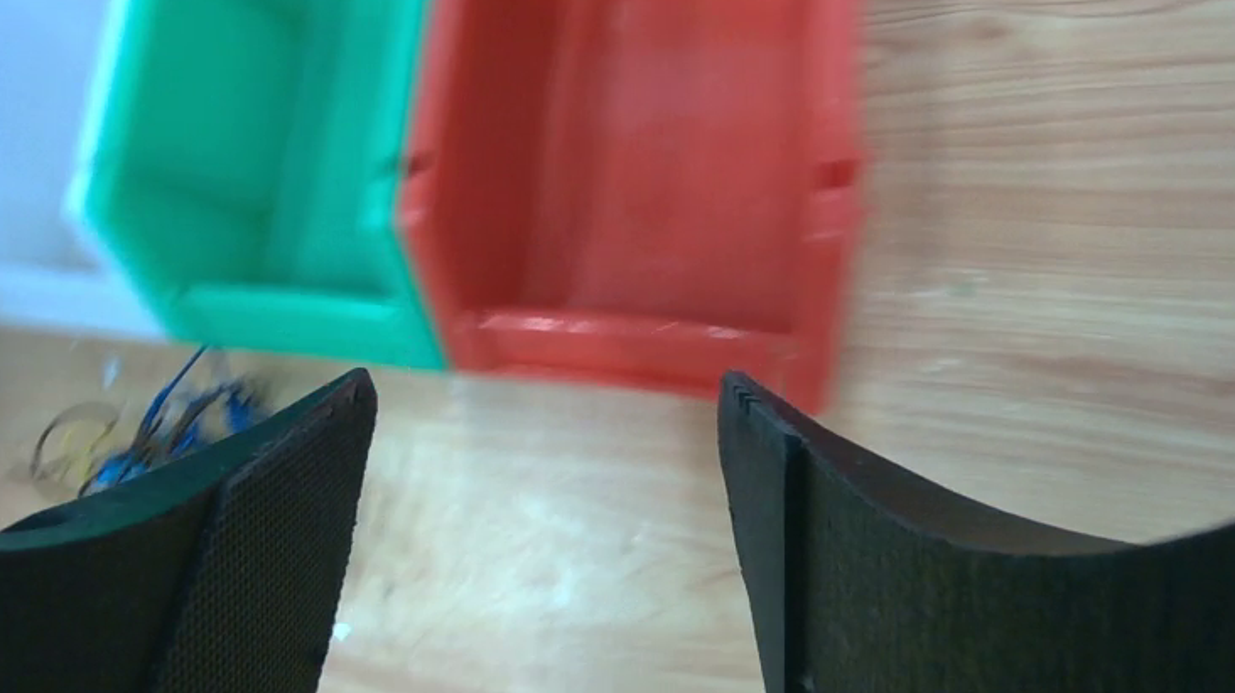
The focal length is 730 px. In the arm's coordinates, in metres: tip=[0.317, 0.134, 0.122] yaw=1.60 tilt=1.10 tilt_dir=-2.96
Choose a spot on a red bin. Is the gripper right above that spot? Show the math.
Red bin: pixel (647, 128)
Spot straight below the gripper: (656, 414)
Gap right in the image ≈ 0.000 m
Gap up in the image ≈ 0.104 m
Image right, in the arm's axes = (cos(yaw), sin(yaw)) = (cos(1.60), sin(1.60)) = (-0.029, 1.000)
Image up, in the arm's axes = (-sin(yaw), cos(yaw)) = (-1.000, -0.029)
Move = gap right * image right + gap up * image up = 0.000 * (-0.029, 1.000) + 0.104 * (-1.000, -0.029) = (-0.104, -0.003) m
New position = tip + move = (0.317, 0.134) + (-0.104, -0.003) = (0.213, 0.131) m
Length of the move = sqrt((-0.104)^2 + (-0.003)^2) = 0.104 m
Lined up (within 0.02 m)? 0.104 >= 0.02, so no
